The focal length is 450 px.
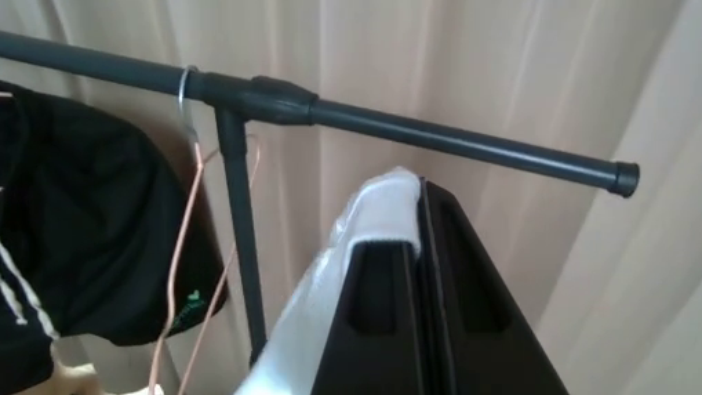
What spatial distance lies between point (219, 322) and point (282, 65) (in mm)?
687

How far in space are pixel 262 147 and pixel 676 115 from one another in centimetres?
58.6

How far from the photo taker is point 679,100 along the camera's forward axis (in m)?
0.496

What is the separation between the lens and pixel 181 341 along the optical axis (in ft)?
3.620

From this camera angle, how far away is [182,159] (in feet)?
2.493

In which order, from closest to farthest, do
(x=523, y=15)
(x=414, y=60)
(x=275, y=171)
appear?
(x=523, y=15) → (x=414, y=60) → (x=275, y=171)

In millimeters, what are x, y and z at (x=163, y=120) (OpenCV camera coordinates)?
(-300, -122, 742)

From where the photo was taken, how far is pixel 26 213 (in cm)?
60.2

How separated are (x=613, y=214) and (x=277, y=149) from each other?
52.1 centimetres

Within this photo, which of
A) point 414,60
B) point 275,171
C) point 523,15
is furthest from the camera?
point 275,171

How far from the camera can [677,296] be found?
25.65 inches

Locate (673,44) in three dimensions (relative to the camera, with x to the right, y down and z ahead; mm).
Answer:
(347, -164, 466)

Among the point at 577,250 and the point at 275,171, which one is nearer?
the point at 577,250

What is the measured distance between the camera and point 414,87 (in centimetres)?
62.9

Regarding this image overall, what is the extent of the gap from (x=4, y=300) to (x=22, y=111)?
0.252 m

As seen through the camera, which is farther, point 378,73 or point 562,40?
point 378,73

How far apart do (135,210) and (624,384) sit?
2.993 feet

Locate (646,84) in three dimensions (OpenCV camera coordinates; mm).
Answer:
(338, -129, 498)

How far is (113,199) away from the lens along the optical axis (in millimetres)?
665

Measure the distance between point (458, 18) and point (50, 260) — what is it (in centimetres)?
63.2

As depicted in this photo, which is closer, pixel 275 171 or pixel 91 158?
pixel 91 158

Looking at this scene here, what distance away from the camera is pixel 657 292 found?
0.658m

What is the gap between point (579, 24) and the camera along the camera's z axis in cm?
49.3
